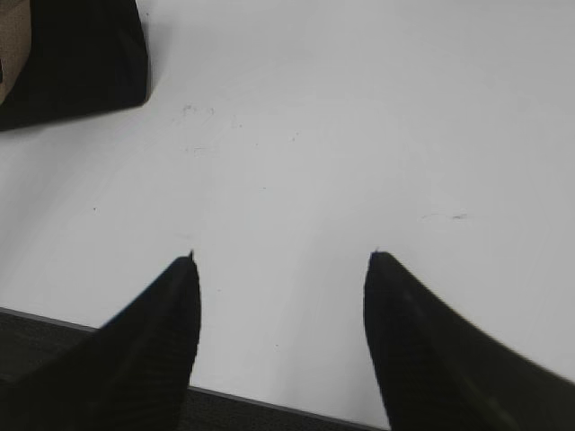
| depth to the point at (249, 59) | 0.527m. |
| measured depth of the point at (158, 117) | 0.473m. |
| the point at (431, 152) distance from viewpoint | 0.444m. |
